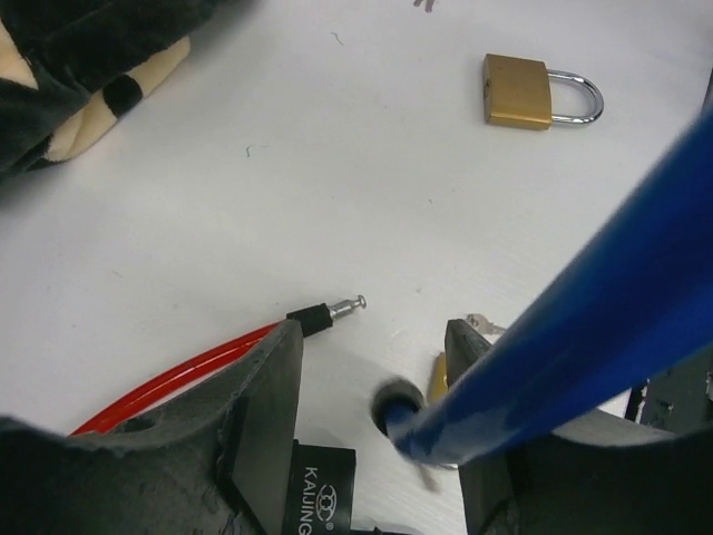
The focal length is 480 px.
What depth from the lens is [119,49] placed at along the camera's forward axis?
1.033ft

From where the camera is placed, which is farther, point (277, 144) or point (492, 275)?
point (277, 144)

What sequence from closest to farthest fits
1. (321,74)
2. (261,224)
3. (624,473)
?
(624,473) → (261,224) → (321,74)

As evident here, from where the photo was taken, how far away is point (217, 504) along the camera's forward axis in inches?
2.81

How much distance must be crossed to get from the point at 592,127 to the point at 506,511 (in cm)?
38.3

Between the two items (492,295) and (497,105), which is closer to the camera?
(492,295)

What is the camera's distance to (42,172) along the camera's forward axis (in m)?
0.34

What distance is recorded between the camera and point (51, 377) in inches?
11.11

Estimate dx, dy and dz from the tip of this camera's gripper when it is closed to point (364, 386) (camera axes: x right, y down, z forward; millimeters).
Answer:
(0, 52, 141)

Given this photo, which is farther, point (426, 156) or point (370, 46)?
point (370, 46)

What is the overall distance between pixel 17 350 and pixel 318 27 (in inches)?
12.83

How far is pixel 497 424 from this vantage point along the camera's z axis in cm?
8.0

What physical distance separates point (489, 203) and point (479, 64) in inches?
5.49

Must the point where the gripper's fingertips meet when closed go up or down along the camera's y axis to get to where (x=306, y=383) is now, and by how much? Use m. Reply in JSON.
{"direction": "down", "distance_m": 0.050}

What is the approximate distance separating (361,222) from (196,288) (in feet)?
0.38

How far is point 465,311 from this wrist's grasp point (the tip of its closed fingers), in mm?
177

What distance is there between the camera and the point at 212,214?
1.087 ft

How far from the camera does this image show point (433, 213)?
34.3 cm

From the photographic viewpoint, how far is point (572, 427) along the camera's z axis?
2.67 inches

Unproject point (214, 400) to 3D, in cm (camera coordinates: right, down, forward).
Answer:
(-2.5, 2.4, 8.7)

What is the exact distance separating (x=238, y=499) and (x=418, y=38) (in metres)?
0.41

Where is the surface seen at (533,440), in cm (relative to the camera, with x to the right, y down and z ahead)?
(2.5, 2.4, 6.6)

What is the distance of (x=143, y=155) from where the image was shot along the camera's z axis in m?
0.35

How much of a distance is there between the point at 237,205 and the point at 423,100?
0.561ft

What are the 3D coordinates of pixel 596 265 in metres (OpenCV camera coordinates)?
(0.029, 0.000, 0.056)

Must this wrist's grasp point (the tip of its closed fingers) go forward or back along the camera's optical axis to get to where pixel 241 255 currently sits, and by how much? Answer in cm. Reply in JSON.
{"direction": "forward", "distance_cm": 17.1}

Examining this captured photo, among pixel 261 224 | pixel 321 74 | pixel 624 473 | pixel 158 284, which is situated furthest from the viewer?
pixel 321 74
